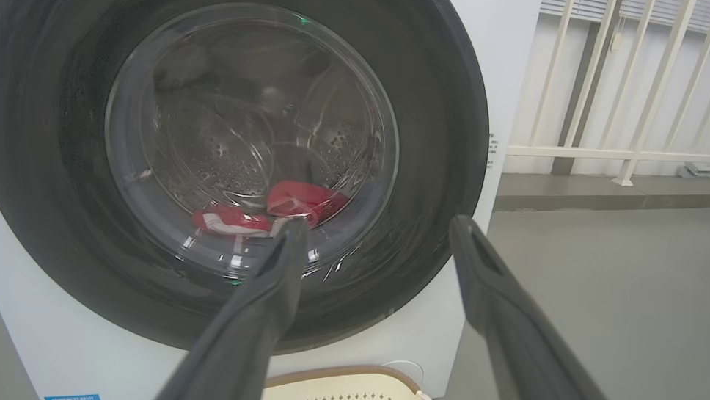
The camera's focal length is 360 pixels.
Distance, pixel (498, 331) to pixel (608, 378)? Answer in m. 0.898m.
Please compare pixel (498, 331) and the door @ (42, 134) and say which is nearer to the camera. Pixel (498, 331).
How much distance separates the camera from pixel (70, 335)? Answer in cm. 44.1cm.
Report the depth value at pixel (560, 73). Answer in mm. 1562mm.
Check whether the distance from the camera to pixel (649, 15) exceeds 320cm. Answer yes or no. No.
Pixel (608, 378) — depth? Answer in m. 0.710m.
